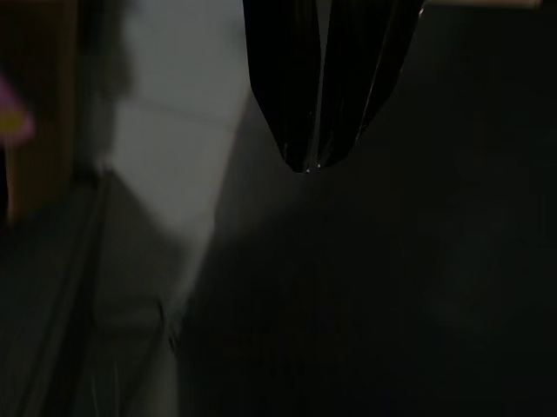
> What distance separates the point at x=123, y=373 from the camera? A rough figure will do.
796 mm.
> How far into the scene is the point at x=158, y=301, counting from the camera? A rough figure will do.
The point at x=158, y=301 sits about 882 mm away.
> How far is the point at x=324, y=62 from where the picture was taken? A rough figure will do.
Roughly 83 mm.
